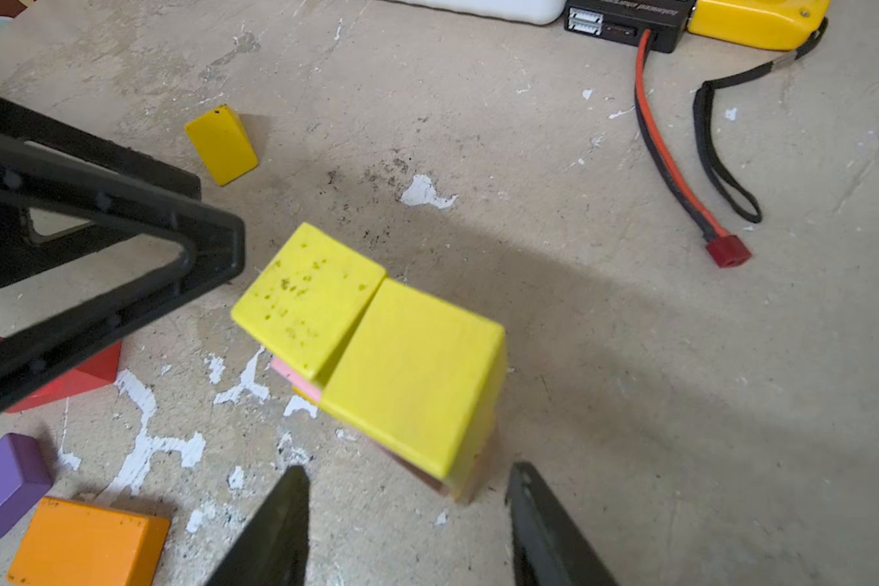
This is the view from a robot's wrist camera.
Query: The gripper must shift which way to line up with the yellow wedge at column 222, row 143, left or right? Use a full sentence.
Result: Relative to the end effector, the yellow wedge at column 222, row 143 falls on the left.
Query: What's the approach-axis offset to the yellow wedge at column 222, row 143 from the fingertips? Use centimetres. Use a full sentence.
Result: The forward offset of the yellow wedge at column 222, row 143 from the gripper's fingertips along the approach axis is 21.6 centimetres.
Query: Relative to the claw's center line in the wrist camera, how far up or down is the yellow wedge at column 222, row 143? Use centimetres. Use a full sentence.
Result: The gripper's vertical error to the yellow wedge at column 222, row 143, expressed in its own frame, is 1.1 centimetres up.
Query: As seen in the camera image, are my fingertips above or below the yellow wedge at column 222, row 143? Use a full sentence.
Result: In the camera image, the fingertips are below the yellow wedge at column 222, row 143.
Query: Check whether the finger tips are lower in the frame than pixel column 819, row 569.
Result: No.
